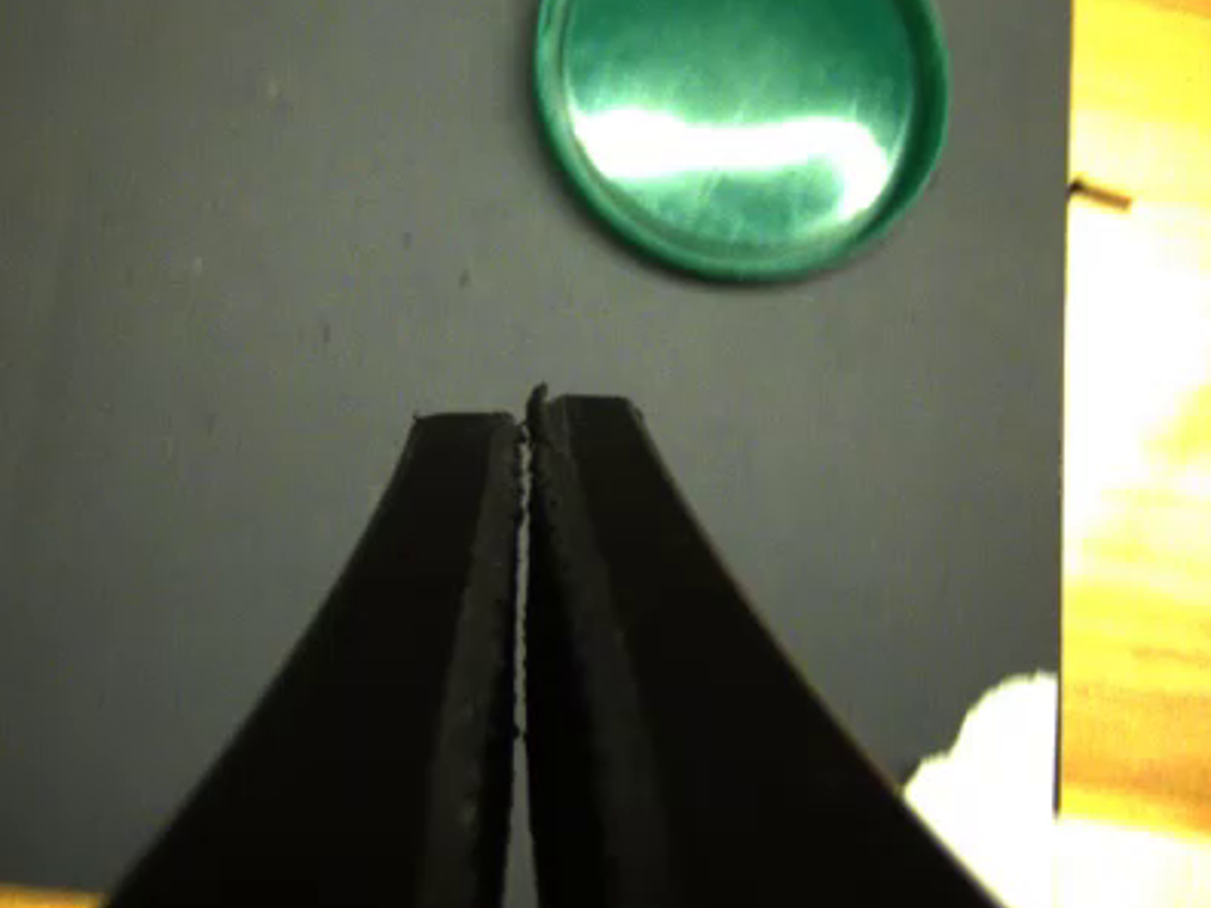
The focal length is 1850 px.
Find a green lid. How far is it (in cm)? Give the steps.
Location: (741, 68)
Edge pixels: (536, 74), (946, 74)
Apparent size = 946 - 536 = 410 px
True size: about 8.3 cm
Distance = focal length * true size / apparent size = 1850 * 8.3 / 410 = 37.5 cm
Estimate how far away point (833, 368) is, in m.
0.367
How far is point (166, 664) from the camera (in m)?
0.332
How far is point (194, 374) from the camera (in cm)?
34.9
